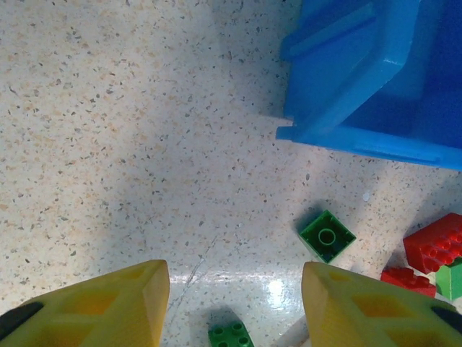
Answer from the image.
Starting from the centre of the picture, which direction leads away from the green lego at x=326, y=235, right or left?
Left.
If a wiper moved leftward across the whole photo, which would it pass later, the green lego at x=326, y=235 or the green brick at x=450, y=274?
The green lego.
